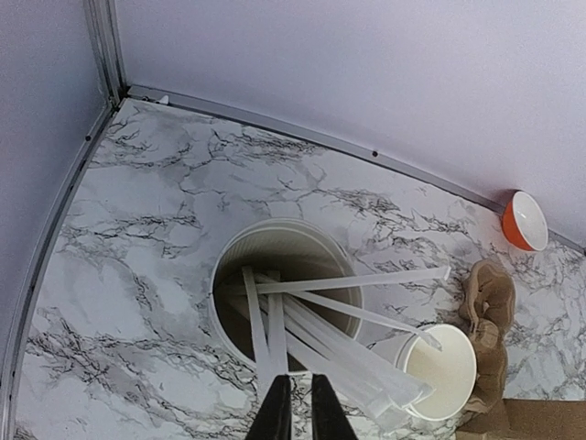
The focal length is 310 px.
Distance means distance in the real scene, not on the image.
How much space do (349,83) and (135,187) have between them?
0.305 m

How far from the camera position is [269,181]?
0.398 meters

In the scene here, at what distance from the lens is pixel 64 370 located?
24.5 centimetres

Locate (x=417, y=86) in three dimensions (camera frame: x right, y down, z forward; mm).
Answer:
(156, -181, 355)

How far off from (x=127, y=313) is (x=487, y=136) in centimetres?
53.8

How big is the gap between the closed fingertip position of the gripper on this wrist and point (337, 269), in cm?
15.0

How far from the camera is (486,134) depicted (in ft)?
1.297

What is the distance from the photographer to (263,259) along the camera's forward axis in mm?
303

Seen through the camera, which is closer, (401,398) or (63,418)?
(401,398)

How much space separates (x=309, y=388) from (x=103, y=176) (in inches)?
14.09

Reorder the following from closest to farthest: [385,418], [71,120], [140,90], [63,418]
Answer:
[385,418]
[63,418]
[71,120]
[140,90]

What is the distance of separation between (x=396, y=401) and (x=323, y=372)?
51mm

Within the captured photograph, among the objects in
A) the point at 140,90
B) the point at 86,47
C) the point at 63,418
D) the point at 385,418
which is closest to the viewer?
the point at 385,418

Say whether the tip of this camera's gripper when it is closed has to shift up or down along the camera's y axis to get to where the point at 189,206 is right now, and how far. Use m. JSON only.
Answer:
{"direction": "up", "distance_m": 0.076}

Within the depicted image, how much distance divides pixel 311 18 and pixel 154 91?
10.55 inches

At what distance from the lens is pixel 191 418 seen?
270 millimetres

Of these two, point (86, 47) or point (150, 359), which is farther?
point (86, 47)

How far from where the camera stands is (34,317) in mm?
254

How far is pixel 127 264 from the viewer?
12.24 inches

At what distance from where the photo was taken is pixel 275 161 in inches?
16.21

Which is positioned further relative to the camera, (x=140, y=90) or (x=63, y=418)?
(x=140, y=90)

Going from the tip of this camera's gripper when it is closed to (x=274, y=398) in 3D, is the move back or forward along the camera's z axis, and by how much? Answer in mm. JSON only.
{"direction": "back", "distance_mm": 17}

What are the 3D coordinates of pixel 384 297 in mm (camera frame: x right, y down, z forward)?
(111, 92, 383)

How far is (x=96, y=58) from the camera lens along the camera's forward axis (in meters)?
0.333

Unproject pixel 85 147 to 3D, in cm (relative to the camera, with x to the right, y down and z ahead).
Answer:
(-32.7, -12.1, 38.8)

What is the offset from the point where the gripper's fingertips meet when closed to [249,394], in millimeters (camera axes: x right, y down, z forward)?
(-54, 128, 204)

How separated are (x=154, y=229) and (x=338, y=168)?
0.262 metres
